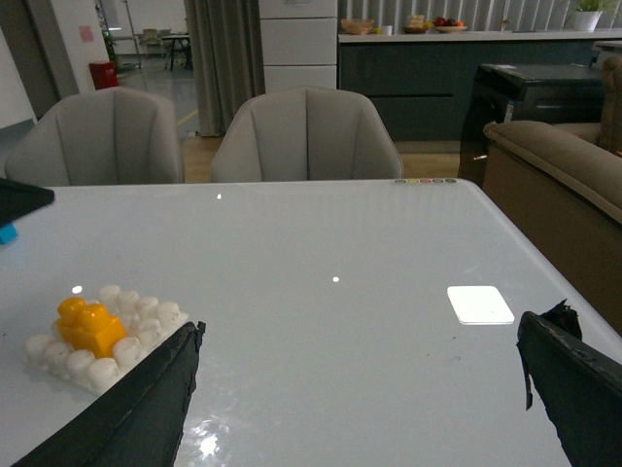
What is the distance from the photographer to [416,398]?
0.387 metres

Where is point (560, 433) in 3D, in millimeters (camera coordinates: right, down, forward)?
(56, 44, 86)

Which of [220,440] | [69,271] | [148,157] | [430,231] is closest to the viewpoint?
[220,440]

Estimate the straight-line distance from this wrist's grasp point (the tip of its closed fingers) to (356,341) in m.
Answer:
0.372

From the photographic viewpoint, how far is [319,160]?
102.7cm

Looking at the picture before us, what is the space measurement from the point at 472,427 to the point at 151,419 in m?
0.363

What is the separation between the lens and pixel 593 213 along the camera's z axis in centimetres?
105.9

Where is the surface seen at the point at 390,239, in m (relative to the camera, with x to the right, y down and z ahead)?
(0.135, 0.003, 0.666)

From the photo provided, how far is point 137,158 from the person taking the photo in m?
1.045

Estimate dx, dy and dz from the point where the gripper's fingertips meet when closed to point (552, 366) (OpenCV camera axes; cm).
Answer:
(4.6, 0.6, -1.5)

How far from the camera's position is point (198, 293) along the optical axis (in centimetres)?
54.2

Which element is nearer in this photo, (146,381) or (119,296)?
(146,381)

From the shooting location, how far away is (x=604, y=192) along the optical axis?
1033mm

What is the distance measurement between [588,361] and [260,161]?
99.5 centimetres

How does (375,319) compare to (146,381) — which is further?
(375,319)

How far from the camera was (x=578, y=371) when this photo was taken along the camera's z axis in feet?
0.256

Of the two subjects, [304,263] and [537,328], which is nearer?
[537,328]

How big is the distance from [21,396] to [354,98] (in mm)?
901

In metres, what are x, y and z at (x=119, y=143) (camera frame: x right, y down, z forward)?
(-0.532, -0.262, 1.063)

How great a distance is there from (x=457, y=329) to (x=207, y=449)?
1.014ft

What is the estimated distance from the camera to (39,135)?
1028 millimetres

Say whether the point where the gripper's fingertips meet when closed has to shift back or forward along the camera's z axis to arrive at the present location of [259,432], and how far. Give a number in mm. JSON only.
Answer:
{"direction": "forward", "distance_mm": 256}

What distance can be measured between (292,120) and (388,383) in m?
0.776

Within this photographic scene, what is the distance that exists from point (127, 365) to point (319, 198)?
51.6 cm

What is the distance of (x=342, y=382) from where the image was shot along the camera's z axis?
405 mm

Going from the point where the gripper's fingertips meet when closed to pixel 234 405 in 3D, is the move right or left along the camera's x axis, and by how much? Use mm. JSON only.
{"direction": "left", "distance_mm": 84}

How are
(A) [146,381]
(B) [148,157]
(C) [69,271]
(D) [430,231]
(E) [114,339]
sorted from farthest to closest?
(B) [148,157]
(D) [430,231]
(C) [69,271]
(E) [114,339]
(A) [146,381]
